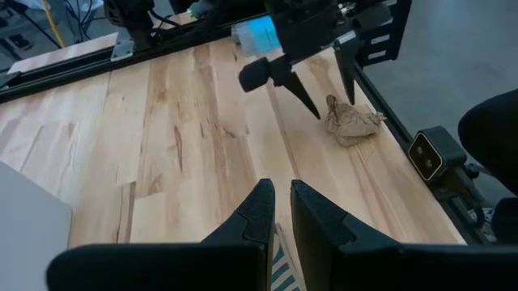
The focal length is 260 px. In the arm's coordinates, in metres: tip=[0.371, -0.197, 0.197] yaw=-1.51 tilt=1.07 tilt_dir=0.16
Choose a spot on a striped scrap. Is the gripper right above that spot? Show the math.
Striped scrap: at (282, 271)
Where the gripper would land: below the picture
Gap right in the picture ≈ -0.020 m
Gap up in the picture ≈ 0.018 m
Picture right, in the arm's axes = (cos(yaw), sin(yaw)) = (cos(-1.51), sin(-1.51)) = (0.061, -0.998)
Picture up, in the arm's axes = (-sin(yaw), cos(yaw)) = (0.998, 0.061)
Move = gap right × picture right + gap up × picture up = -0.020 × (0.061, -0.998) + 0.018 × (0.998, 0.061) = (0.017, 0.021) m
New position = tip + move = (0.371, -0.197) + (0.017, 0.021) = (0.388, -0.176) m
Length of the move = √(0.017² + 0.021²) = 0.027 m
Lined up (within 0.02 m)? 0.027 ≥ 0.02, so no
